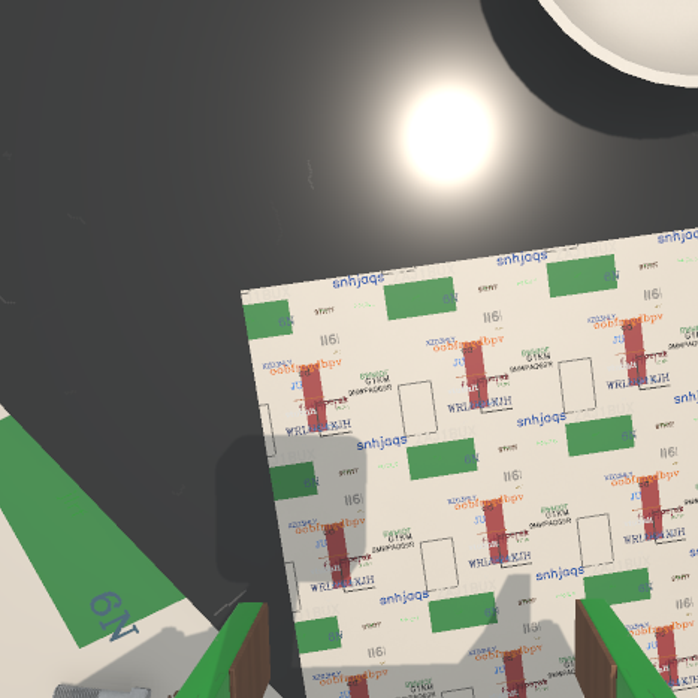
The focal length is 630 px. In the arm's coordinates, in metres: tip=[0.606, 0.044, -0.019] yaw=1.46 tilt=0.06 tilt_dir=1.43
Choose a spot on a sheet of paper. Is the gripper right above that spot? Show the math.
Sheet of paper: pixel (612, 473)
Going straight down, the gripper lands at: (411, 556)
Gap right in the image ≈ 0.065 m
Gap up in the image ≈ 0.025 m
Image right, in the arm's axes = (cos(yaw), sin(yaw)) = (cos(1.46), sin(1.46)) = (0.111, 0.994)
Image up, in the arm's axes = (-sin(yaw), cos(yaw)) = (-0.994, 0.111)
Move = gap right · image right + gap up · image up = 0.065 · (0.111, 0.994) + 0.025 · (-0.994, 0.111) = (-0.018, 0.067) m
New position = tip + move = (0.606, 0.044) + (-0.018, 0.067) = (0.588, 0.111) m
Length of the move = √((-0.018)² + 0.067²) = 0.069 m
Lined up (within 0.02 m)? 0.069 ≥ 0.02, so no
